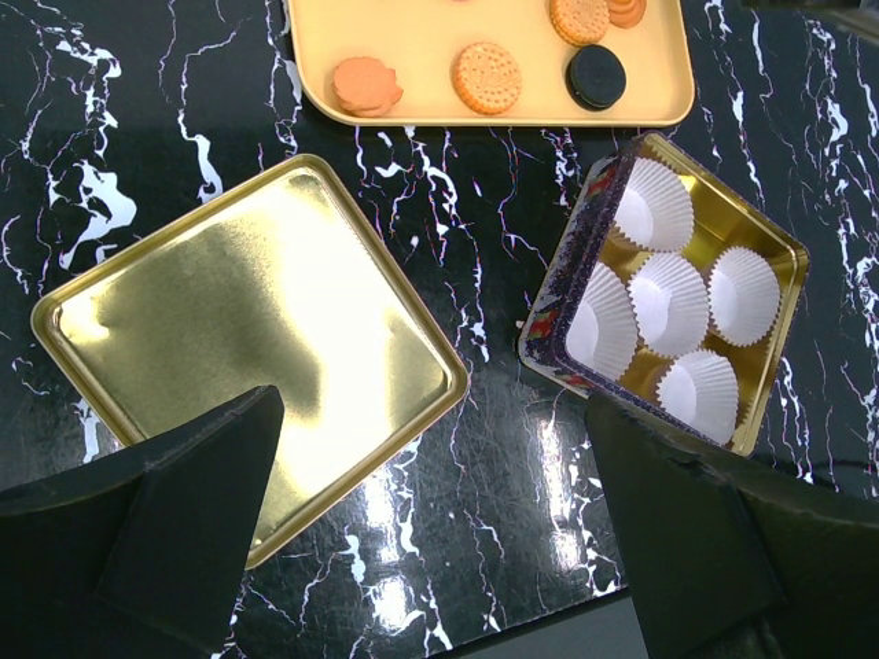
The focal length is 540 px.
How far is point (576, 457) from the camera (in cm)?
37.3
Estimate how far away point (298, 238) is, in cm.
31.5
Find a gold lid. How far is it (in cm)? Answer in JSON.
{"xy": [247, 371], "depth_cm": 30.2}
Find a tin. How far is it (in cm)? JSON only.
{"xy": [783, 261], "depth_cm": 40.2}
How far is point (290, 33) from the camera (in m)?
0.325
